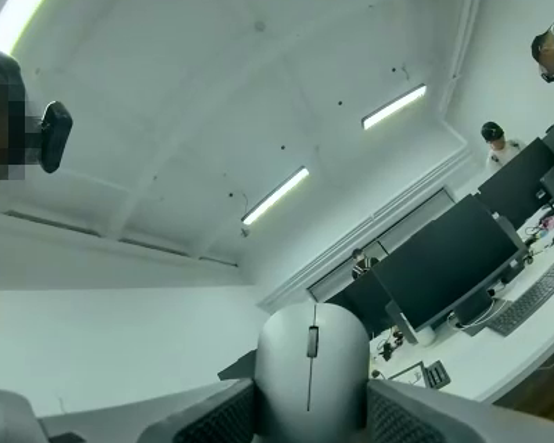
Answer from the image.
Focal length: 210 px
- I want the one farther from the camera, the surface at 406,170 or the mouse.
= surface at 406,170
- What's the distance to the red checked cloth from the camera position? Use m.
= Can't see any red checked cloth
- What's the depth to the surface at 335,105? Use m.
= 3.06
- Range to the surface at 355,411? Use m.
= 0.07
